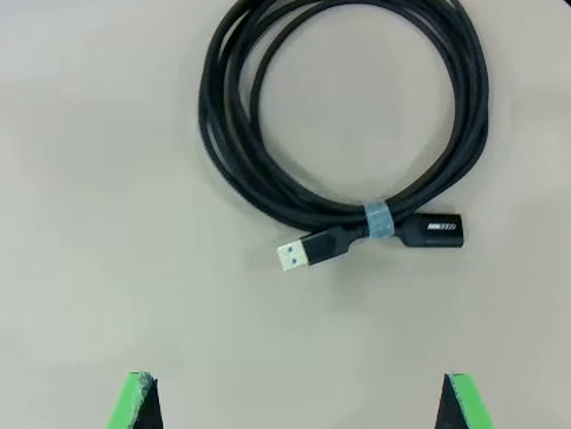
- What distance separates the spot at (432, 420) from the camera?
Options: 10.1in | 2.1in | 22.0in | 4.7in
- 10.1in
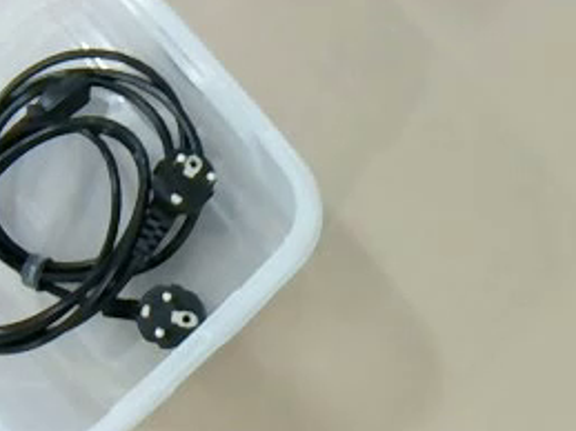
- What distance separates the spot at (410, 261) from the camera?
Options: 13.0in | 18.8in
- 18.8in
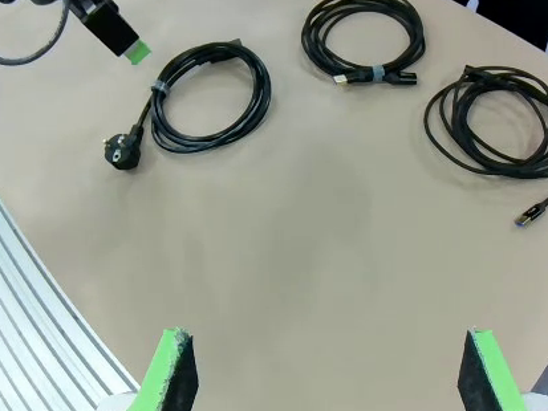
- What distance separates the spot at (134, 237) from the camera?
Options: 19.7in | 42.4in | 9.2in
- 19.7in
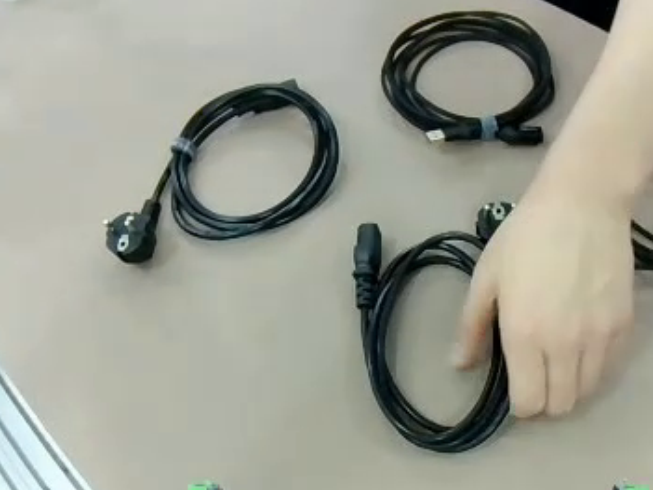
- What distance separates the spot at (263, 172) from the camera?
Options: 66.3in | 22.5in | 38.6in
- 22.5in
